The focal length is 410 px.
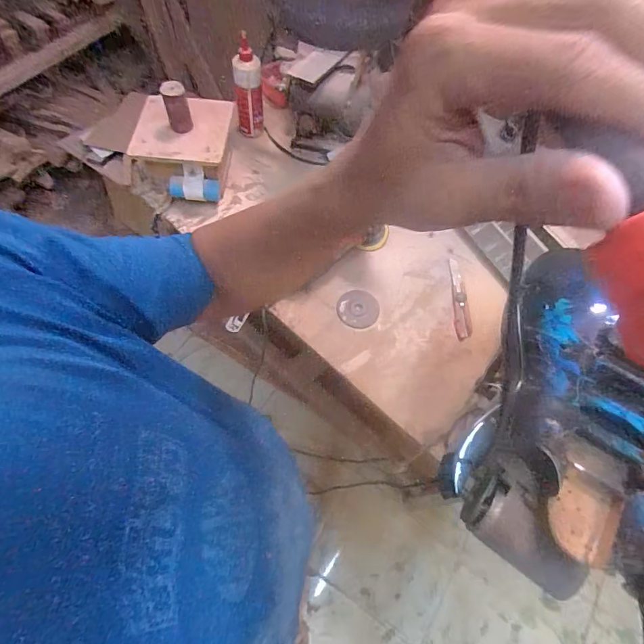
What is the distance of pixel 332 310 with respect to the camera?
849mm

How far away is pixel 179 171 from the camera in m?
0.89

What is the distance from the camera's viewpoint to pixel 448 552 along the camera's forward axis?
50.27 inches

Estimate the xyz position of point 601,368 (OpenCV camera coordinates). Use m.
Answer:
(0.322, 0.054, 0.469)

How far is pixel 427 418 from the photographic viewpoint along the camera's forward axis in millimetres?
746

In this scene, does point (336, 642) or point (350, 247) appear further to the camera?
point (336, 642)

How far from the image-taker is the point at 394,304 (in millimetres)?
861

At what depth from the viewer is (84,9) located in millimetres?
1505

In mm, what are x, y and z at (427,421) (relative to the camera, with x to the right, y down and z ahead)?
(193, 183, 744)

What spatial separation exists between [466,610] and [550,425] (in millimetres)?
1083

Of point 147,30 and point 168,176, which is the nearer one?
point 168,176

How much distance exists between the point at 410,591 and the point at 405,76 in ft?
4.77

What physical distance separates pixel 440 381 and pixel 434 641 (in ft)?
2.89

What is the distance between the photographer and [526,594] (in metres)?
1.22

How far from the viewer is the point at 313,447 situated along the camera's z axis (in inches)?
51.97

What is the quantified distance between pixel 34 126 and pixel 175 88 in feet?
3.79

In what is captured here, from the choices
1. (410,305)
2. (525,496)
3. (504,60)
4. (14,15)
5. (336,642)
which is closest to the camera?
(504,60)

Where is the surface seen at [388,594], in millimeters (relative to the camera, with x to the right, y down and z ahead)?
(205, 840, 1249)

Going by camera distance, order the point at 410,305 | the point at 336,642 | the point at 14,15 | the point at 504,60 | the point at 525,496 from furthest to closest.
the point at 14,15 → the point at 336,642 → the point at 410,305 → the point at 525,496 → the point at 504,60

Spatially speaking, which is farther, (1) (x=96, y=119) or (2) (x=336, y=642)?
(1) (x=96, y=119)

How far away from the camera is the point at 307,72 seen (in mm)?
846

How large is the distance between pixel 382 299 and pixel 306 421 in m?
0.65

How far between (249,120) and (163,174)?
295mm
